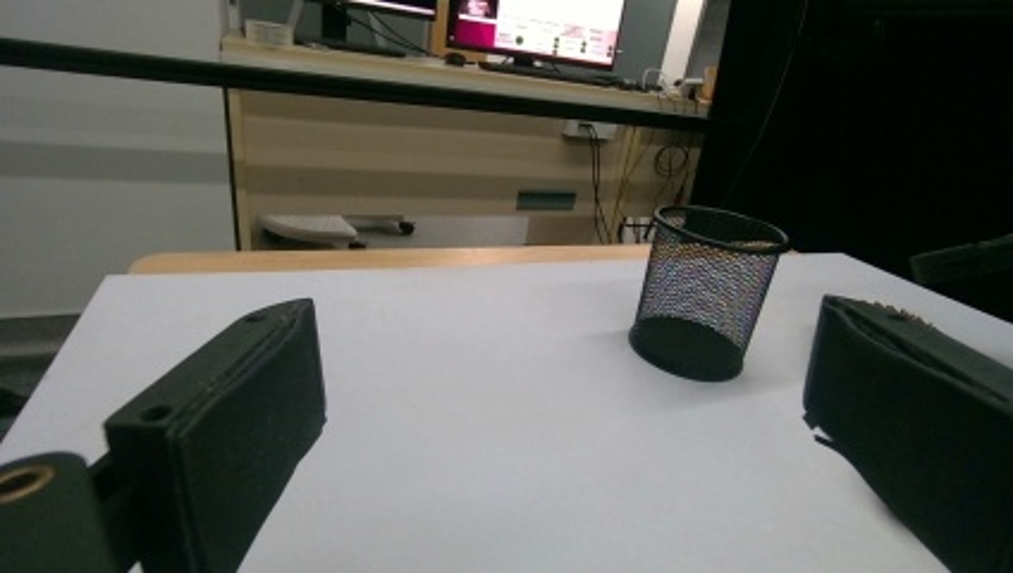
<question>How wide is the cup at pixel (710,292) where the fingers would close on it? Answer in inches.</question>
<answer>3.0 inches</answer>
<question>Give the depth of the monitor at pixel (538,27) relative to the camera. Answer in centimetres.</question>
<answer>171.3 centimetres</answer>
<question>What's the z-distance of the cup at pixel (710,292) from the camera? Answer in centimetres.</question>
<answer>32.6 centimetres</answer>
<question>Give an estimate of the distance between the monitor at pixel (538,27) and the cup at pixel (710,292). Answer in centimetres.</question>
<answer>163.4 centimetres</answer>
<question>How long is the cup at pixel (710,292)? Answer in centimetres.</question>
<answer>12.4 centimetres</answer>
